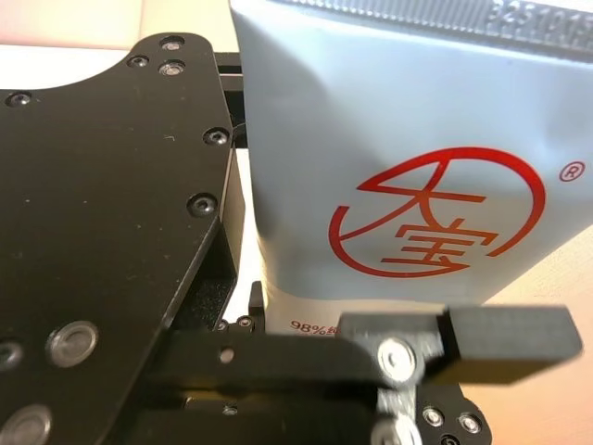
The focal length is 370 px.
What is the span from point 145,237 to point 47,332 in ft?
0.09

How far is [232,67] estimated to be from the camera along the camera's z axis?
14.1 centimetres

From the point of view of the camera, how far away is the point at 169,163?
0.09m

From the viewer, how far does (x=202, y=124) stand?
4.26 inches

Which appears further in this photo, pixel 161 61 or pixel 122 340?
pixel 161 61

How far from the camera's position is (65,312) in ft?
0.25

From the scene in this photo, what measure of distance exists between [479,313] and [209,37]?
0.52 m

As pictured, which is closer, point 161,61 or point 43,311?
point 43,311

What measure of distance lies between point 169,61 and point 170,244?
7.3 cm

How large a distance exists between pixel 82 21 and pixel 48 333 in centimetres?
57.4

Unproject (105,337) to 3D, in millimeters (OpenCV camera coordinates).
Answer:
(-40, 24, 74)

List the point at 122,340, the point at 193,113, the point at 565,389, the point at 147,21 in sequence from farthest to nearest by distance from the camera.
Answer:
the point at 147,21 > the point at 565,389 > the point at 193,113 > the point at 122,340

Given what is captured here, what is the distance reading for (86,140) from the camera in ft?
0.23

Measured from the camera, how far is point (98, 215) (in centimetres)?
8.9

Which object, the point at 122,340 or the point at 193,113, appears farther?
the point at 193,113

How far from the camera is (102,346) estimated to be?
0.240 ft

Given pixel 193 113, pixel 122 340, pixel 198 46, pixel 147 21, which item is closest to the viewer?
pixel 122 340

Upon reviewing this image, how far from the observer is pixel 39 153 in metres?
0.07

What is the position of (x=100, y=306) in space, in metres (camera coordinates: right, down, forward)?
(-0.043, 0.018, 0.078)

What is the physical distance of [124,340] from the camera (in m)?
0.07

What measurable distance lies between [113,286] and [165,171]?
0.104 feet

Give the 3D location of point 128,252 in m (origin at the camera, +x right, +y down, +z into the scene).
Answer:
(-0.040, 0.007, 0.085)
